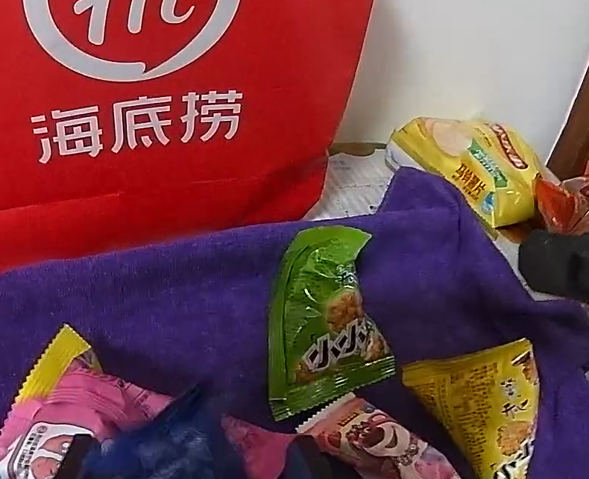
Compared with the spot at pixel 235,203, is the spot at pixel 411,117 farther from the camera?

yes

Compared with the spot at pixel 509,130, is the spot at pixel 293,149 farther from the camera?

no

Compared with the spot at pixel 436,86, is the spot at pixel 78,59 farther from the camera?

no

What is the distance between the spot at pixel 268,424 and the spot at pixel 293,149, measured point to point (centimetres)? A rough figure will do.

14

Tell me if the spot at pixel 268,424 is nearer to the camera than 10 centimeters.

no

